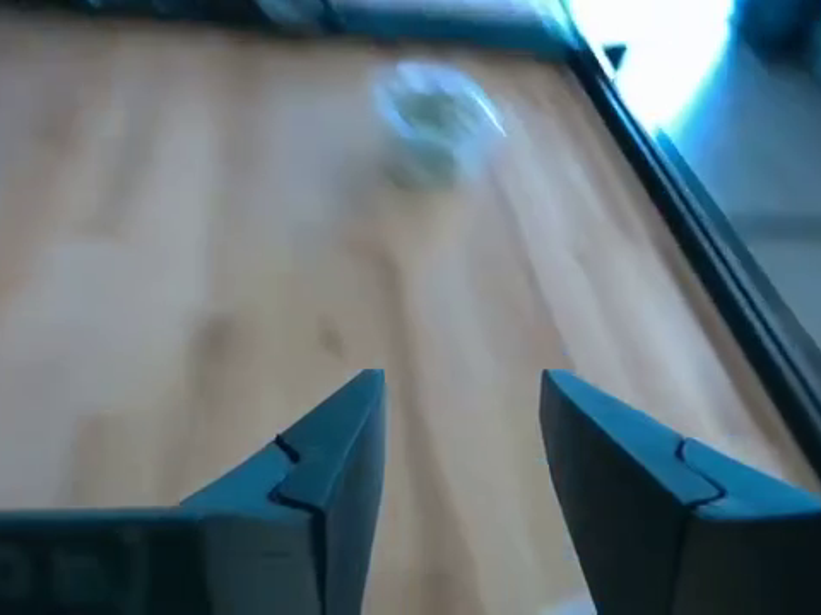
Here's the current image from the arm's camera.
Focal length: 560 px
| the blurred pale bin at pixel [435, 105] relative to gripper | Left 0.002m; up 0.049m; forward 0.318m. |
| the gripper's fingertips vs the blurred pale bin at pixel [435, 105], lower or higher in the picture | Lower. |
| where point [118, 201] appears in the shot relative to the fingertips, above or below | Above. |
